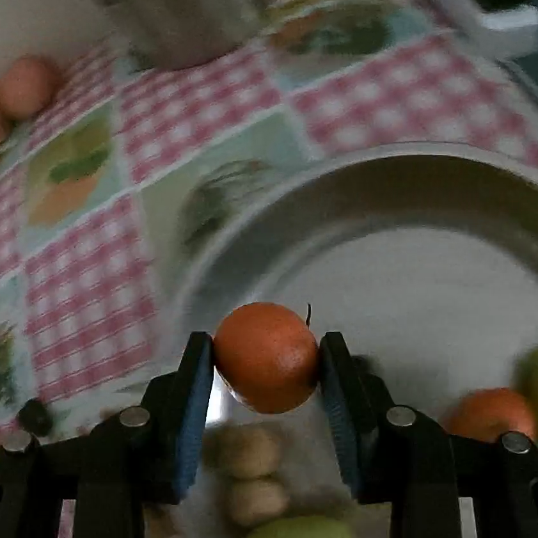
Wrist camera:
distance from the metal tray at <446, 263> to the brownish fruit at <265, 350>?
=> 11.1 cm
Compared to 1 cm, is the brownish fruit at <265, 350> wider? (Y/N)
=> Y
Find the depth of the brownish fruit at <265, 350>.
=> 11.0 cm
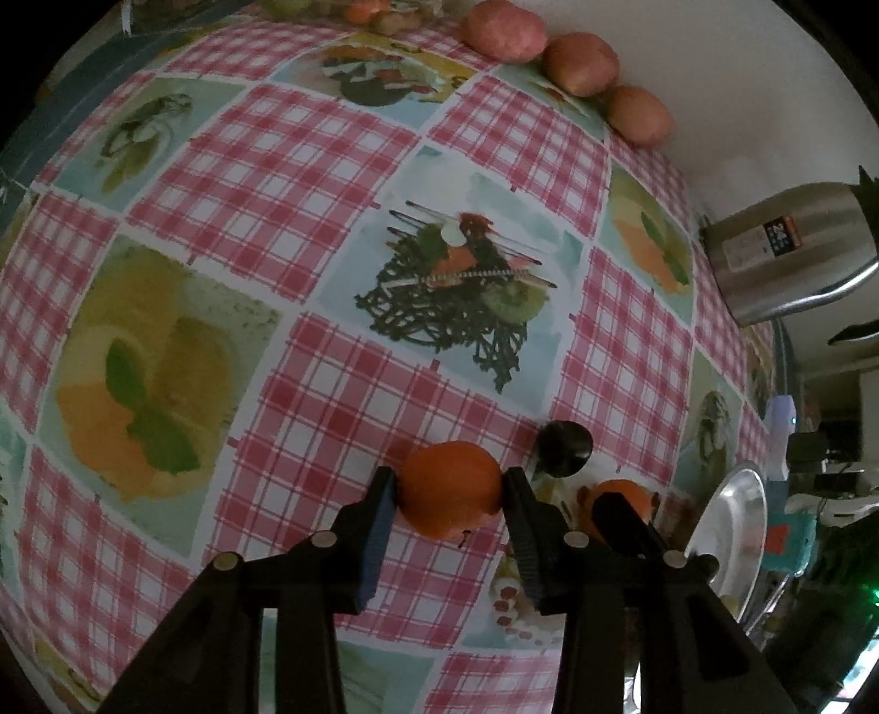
distance from the metal bowl at <721, 522> to the orange at <450, 481>?
=> 29.8 cm
Compared to 2 cm, is the orange at <450, 481> wider? (Y/N)
=> Y
Find the depth of the metal bowl.
=> 21.9 cm
